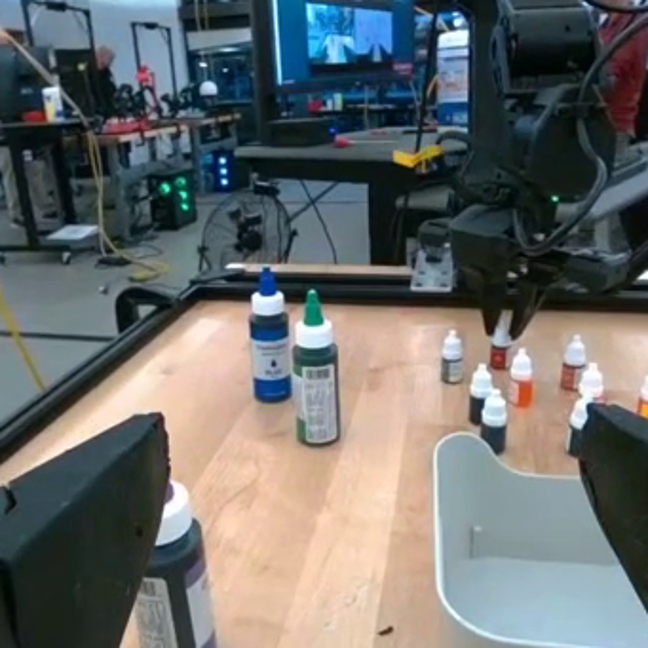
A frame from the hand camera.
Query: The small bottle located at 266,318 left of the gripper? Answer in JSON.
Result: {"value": true}
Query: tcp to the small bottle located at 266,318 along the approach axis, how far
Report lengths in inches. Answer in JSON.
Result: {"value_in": 14.6}
